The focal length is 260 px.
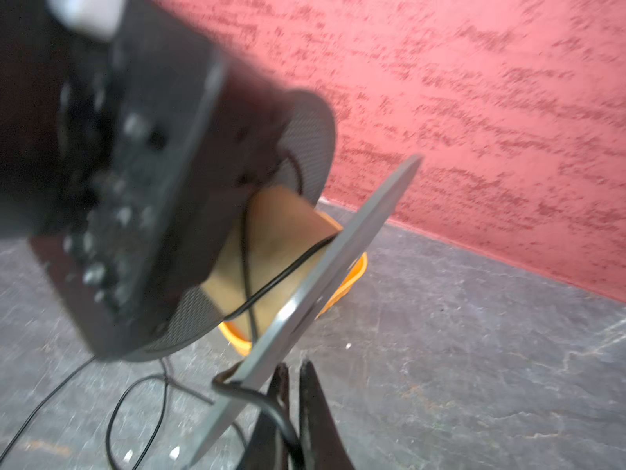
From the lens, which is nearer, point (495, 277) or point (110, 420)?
point (110, 420)

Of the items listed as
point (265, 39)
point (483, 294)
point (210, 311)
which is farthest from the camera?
point (483, 294)

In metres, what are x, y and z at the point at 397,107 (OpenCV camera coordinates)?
(0.142, -0.204, 0.461)

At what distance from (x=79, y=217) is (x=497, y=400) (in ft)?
1.589

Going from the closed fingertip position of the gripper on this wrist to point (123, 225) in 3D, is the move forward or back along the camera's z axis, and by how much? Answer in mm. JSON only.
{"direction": "back", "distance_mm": 47}

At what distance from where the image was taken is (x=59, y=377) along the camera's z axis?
30.5 cm

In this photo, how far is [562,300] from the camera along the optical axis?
51.0 cm

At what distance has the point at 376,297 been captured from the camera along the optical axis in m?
0.456

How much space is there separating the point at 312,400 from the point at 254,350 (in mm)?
22

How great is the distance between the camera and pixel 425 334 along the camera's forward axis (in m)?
0.425

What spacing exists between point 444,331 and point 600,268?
0.342m

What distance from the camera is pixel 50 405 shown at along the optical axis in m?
0.286

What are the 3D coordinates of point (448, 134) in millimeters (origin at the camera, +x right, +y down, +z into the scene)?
(225, -160, 463)

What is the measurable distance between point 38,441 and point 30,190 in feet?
1.305

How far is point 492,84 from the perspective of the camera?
40.3 centimetres

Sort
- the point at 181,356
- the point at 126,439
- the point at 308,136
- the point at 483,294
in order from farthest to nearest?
the point at 483,294 > the point at 181,356 > the point at 126,439 > the point at 308,136

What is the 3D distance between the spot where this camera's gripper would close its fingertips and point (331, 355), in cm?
30.8

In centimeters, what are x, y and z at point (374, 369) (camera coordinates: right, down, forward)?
(8.2, 17.3, 37.8)

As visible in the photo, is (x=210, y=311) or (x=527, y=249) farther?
(x=527, y=249)

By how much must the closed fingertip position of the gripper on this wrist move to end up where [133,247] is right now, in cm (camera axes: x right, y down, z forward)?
(-2.5, -4.6, -4.8)

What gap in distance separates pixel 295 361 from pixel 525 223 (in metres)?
0.474

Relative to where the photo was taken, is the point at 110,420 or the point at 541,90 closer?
the point at 110,420

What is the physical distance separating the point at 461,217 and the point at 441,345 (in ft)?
0.823

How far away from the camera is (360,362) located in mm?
381

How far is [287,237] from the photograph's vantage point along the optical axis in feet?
0.465

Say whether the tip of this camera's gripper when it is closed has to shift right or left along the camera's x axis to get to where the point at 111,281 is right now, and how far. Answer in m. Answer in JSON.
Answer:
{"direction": "left", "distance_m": 0.032}

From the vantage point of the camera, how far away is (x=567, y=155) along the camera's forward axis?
1.420 ft
